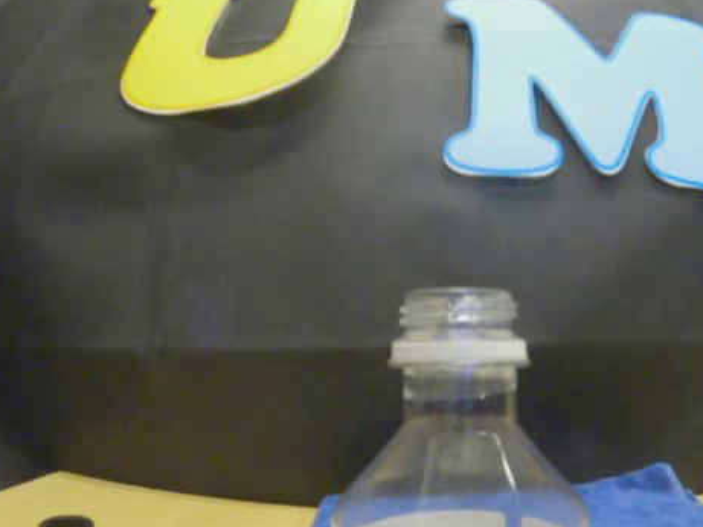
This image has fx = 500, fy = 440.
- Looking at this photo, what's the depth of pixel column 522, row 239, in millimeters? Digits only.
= 456
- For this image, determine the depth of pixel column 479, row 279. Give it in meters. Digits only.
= 0.455
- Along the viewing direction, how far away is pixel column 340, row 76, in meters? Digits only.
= 0.527
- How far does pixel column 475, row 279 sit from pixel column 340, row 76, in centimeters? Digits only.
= 30.4
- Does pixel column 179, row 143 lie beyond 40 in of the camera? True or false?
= false
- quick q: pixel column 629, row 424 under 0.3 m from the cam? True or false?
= false
